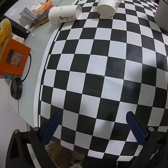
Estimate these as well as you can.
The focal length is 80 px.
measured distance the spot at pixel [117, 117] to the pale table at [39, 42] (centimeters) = 35.1
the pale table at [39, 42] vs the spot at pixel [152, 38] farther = pale table at [39, 42]
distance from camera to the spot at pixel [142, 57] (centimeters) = 14.1
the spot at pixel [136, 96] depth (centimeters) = 13.9
